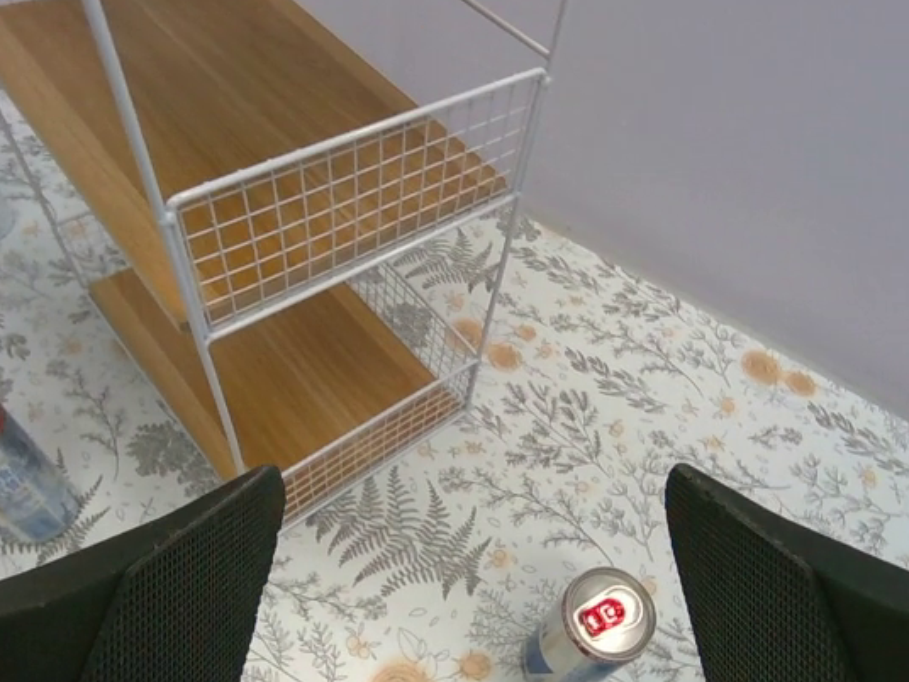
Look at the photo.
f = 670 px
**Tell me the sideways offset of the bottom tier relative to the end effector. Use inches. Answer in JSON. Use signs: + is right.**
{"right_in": -4.9}

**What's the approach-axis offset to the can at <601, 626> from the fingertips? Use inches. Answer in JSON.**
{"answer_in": 2.1}

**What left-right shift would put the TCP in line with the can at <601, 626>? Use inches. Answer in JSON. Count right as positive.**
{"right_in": 2.6}

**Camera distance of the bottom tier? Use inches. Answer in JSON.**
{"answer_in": 21.9}

